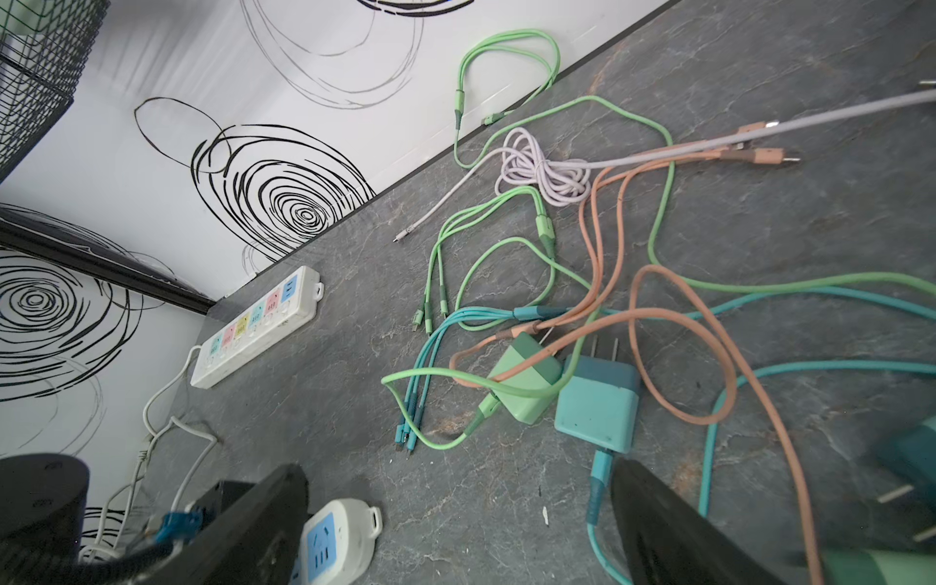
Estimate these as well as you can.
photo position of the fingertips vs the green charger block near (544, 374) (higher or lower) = lower
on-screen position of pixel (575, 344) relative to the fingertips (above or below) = above
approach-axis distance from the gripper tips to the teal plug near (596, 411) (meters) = 0.076
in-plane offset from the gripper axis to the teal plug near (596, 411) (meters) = right by 0.082 and down by 0.056
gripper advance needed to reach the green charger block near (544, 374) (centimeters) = 10.3
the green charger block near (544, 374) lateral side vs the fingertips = right
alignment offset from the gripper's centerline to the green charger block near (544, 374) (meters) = right by 0.058 and down by 0.053
